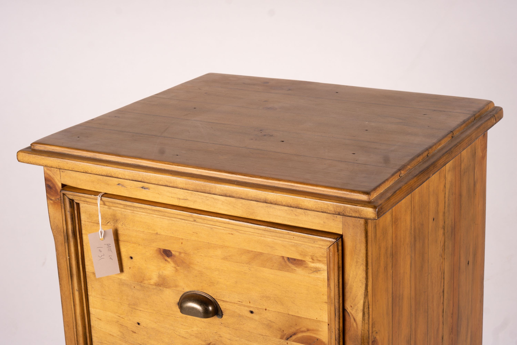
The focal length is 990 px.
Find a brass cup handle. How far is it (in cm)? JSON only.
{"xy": [199, 305], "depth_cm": 165.4}
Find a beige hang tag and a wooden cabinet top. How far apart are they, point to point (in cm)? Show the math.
Beige hang tag: pixel (103, 250), depth ≈ 171.7 cm
Wooden cabinet top: pixel (283, 134), depth ≈ 170.0 cm
Difference in the image plane ≈ 37.1 cm
Depth difference = 171.7 - 170.0 = 1.7 cm
Total distance = sqrt(difference in the image plane^2 + depth difference^2) = sqrt(37.1^2 + 1.7^2) = 37.1 cm
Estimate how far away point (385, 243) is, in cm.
151.7
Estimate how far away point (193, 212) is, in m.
1.617
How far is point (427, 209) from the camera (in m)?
1.640
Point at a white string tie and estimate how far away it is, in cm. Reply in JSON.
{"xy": [100, 221], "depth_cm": 169.7}
